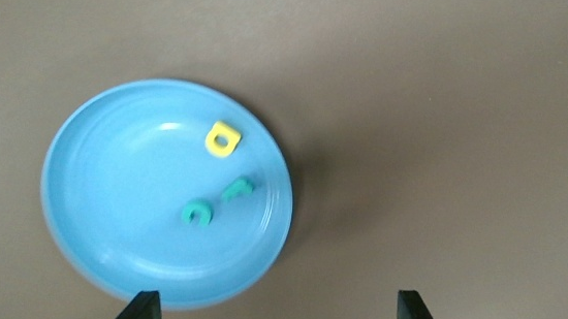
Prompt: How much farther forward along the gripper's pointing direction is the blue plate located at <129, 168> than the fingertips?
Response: 16.9 cm.

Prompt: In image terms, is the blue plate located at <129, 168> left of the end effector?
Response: Yes.

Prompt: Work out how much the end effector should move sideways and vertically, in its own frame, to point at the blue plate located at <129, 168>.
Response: 13.6 cm left and 3.0 cm up.

